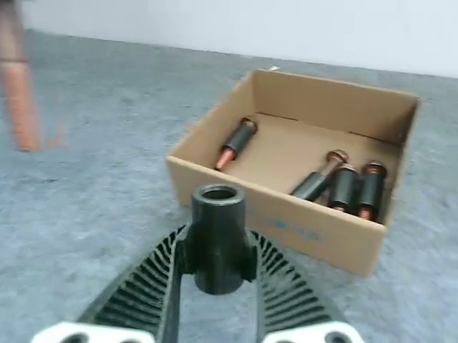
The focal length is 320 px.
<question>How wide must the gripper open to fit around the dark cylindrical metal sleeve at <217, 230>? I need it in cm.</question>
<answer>1.9 centimetres</answer>
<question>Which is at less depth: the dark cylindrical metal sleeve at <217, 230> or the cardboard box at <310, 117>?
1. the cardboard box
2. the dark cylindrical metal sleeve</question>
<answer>2</answer>
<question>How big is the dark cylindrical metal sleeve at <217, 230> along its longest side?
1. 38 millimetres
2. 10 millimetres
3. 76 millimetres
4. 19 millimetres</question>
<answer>1</answer>
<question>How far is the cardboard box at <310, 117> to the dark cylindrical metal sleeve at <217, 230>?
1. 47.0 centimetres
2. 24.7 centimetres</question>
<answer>2</answer>
